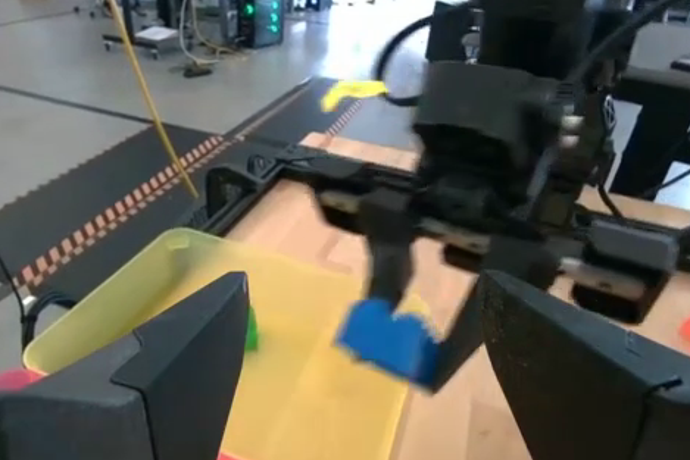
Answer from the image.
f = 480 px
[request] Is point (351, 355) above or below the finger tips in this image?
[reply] below
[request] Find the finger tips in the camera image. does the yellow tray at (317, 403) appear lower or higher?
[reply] lower
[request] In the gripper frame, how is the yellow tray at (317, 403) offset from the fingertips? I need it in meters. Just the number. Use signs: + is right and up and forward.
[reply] (-0.012, -0.213, 0.208)
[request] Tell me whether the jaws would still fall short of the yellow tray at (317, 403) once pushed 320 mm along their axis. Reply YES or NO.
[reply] NO
